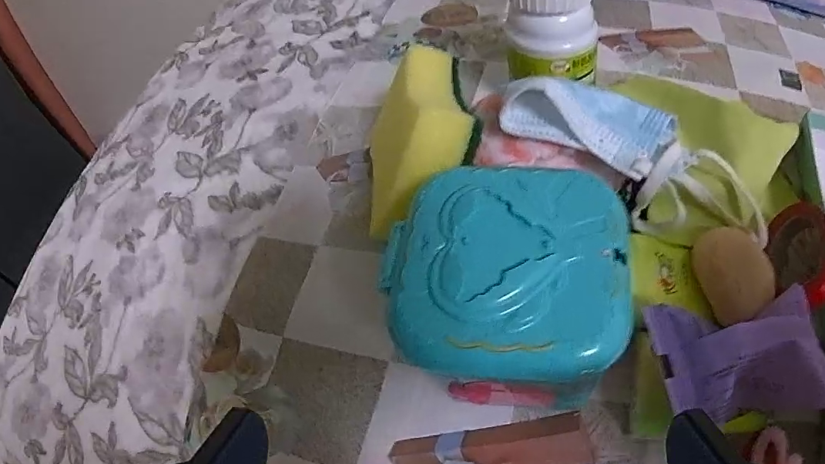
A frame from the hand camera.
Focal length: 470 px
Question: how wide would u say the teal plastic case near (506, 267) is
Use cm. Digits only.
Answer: 8.6

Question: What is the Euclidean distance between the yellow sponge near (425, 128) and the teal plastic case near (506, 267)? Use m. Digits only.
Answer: 0.075

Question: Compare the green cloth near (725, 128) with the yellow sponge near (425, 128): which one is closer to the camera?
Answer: yellow sponge

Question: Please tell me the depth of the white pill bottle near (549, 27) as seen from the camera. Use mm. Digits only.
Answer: 238

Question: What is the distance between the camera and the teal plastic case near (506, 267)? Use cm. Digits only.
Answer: 15.3

